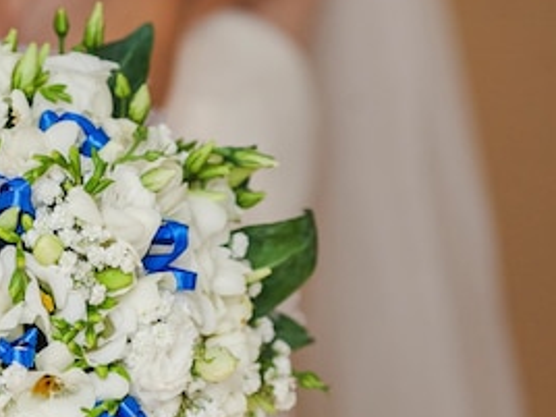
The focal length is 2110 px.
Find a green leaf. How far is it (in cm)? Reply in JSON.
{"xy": [283, 258], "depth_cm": 89.9}
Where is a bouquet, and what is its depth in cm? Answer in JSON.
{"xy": [5, 339], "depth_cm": 79.5}
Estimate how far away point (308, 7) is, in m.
1.202
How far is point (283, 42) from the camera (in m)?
1.199
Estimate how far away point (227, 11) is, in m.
1.190
